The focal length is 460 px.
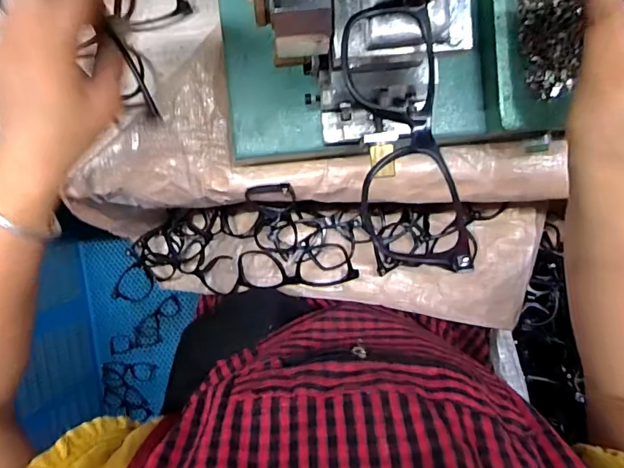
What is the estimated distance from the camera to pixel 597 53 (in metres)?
0.272

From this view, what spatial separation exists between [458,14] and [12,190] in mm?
289

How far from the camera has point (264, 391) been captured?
0.299 m

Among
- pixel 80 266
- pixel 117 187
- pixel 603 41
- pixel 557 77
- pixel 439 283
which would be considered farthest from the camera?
pixel 80 266

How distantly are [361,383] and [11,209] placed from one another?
25.7 centimetres

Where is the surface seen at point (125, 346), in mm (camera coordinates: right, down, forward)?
(-479, 288, 1144)

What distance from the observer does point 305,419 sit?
11.07 inches

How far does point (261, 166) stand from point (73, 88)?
183mm

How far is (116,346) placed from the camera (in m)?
1.142

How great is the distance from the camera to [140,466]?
0.252 meters

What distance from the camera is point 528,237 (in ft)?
1.771

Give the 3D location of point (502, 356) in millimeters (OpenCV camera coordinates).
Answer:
(218, 141, 541)

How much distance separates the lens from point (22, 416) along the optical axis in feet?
2.838

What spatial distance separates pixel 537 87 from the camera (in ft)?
1.170

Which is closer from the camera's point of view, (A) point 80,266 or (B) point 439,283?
(B) point 439,283

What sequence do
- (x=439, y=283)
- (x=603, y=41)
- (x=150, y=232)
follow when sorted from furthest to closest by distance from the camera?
(x=150, y=232), (x=439, y=283), (x=603, y=41)

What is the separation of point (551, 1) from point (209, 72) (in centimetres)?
27.4

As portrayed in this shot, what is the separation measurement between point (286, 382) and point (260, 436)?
0.042 m

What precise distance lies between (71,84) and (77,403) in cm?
94.9

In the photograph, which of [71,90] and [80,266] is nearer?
[71,90]

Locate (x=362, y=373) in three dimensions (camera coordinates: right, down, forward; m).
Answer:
(0.034, 0.094, 0.312)

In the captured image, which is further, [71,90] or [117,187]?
[117,187]

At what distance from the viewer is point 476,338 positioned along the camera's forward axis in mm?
520
